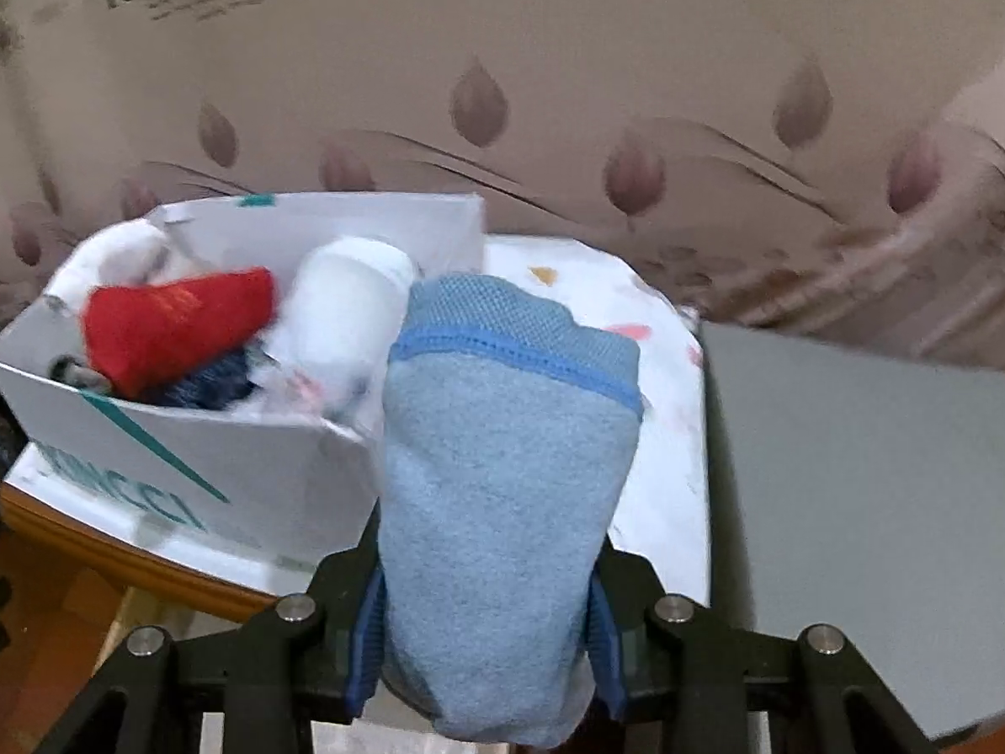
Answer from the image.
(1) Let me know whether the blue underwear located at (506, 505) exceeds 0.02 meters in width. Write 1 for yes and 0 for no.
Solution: 1
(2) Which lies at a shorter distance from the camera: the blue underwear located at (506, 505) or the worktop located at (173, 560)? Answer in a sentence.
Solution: In the comparison between the blue underwear located at (506, 505) and the worktop located at (173, 560), the closer to the camera is the blue underwear.
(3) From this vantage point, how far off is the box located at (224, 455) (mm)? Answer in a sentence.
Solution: The range from the camera to the box located at (224, 455) is 196 millimeters.
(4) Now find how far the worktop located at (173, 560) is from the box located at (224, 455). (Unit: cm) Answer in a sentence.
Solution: As the crow flies, the box located at (224, 455) to the worktop located at (173, 560) is 11.8 centimeters.
